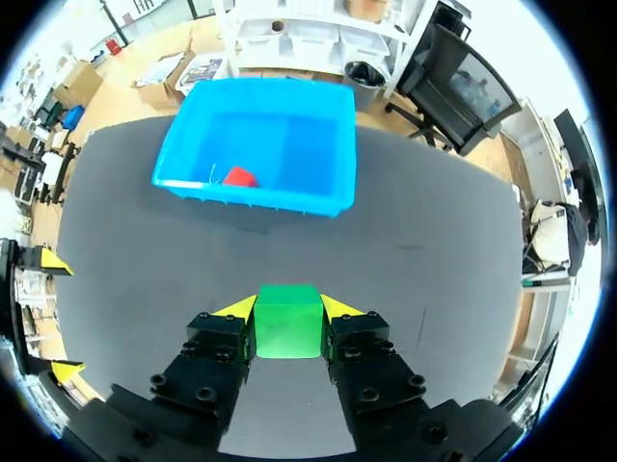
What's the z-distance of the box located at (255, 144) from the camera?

Roughly 27.1 centimetres from the viewpoint.

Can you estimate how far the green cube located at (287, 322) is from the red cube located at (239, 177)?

18.3 centimetres

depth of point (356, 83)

Roughly 89.9 centimetres from the viewpoint.

